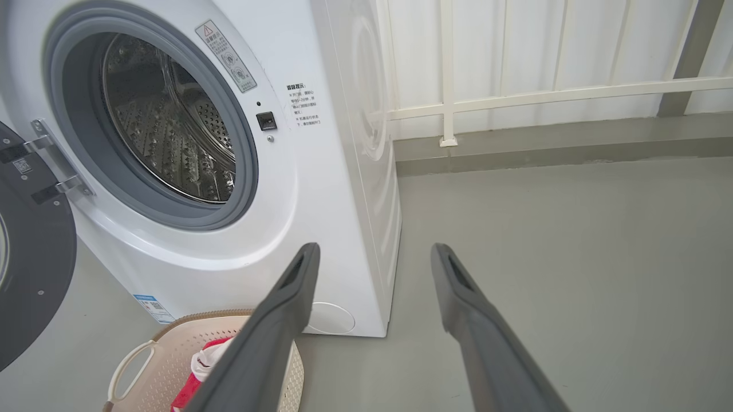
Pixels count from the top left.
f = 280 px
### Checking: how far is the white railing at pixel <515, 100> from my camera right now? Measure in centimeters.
107.8

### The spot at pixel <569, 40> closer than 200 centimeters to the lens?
yes

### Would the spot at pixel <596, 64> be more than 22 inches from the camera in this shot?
yes

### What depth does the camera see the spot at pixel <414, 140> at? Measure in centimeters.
124.6

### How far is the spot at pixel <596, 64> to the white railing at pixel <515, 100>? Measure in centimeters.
31.5

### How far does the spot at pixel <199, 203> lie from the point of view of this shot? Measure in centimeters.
53.8

